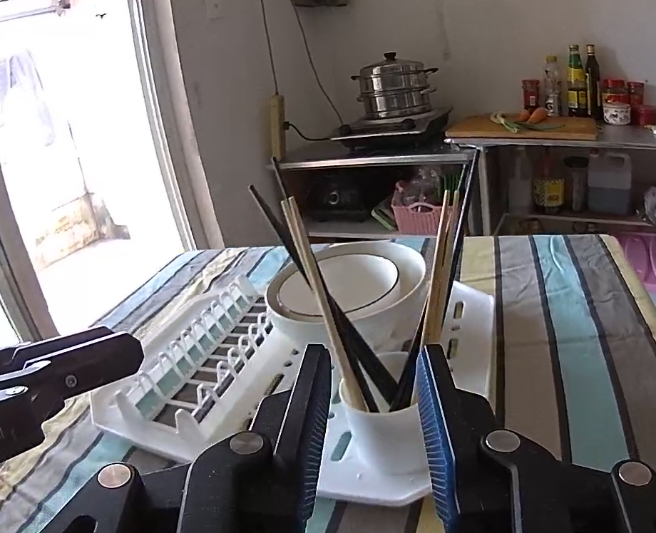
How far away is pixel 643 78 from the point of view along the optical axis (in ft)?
3.621

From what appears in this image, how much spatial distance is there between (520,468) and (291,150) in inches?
62.55

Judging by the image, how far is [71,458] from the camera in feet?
1.133

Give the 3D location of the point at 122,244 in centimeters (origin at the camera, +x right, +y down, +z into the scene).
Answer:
(-169.0, -16.3, 332.1)

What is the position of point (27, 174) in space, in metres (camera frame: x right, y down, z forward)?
(-1.913, -0.549, 2.253)

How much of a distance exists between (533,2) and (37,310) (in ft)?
5.975

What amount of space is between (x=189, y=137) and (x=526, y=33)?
1.200 m

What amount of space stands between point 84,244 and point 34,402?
13.182 feet

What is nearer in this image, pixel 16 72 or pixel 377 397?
pixel 377 397

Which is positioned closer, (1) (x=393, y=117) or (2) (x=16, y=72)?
(1) (x=393, y=117)

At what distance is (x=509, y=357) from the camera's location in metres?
0.372

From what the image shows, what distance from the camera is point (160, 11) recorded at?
1108 millimetres

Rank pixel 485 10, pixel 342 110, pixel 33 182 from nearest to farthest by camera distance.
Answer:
pixel 485 10 < pixel 342 110 < pixel 33 182

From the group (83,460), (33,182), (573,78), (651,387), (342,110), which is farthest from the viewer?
(33,182)

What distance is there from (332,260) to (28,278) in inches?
36.12

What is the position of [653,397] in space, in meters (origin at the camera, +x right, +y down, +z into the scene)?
(0.260, 0.111, 0.272)

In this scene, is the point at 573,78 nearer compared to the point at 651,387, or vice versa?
the point at 651,387

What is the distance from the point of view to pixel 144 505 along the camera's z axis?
0.070 meters

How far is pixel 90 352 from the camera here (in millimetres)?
153

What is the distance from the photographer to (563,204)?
1370mm

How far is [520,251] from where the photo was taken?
54.5cm

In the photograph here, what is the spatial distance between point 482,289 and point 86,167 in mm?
3622

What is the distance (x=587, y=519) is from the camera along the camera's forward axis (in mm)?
60
